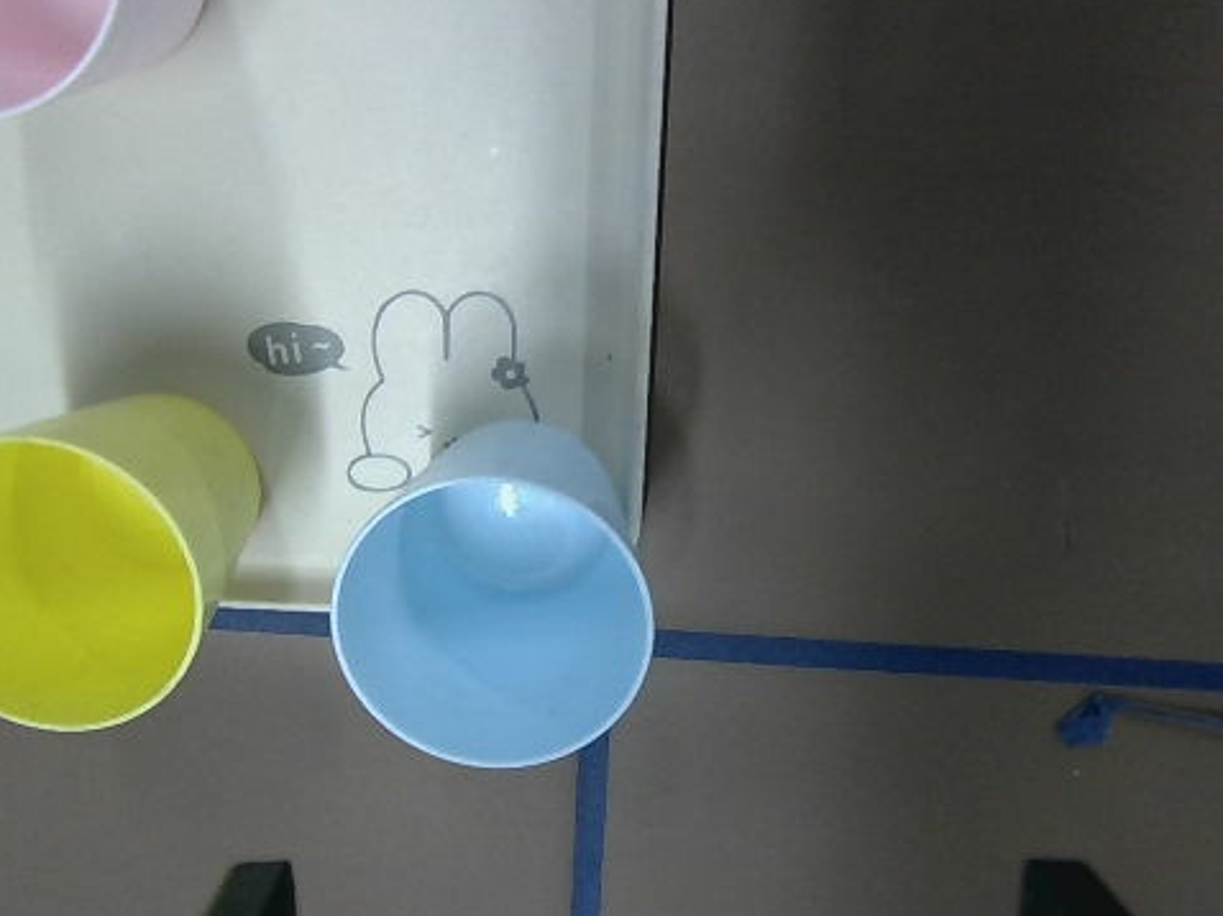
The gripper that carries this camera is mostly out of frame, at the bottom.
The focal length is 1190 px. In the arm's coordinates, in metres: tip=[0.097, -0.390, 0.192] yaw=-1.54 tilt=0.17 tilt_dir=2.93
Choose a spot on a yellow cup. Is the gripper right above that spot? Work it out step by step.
Yellow cup: pixel (62, 546)
Spot straight below the gripper: (649, 478)
Offset right in the image: about -0.163 m
Offset up in the image: about -0.010 m
Image right, in the arm's axes = (cos(yaw), sin(yaw)) = (cos(-1.54), sin(-1.54)) = (0.031, -1.000)
Image up, in the arm's axes = (-sin(yaw), cos(yaw)) = (1.000, 0.031)
Move = offset right * image right + offset up * image up = -0.163 * (0.031, -1.000) + (-0.010) * (1.000, 0.031) = (-0.015, 0.163) m
Goal = tip + move = (0.097, -0.390) + (-0.015, 0.163) = (0.082, -0.227) m
Length of the move = sqrt((-0.015)^2 + 0.163^2) = 0.164 m
Lined up (within 0.02 m)? 0.164 >= 0.02, so no
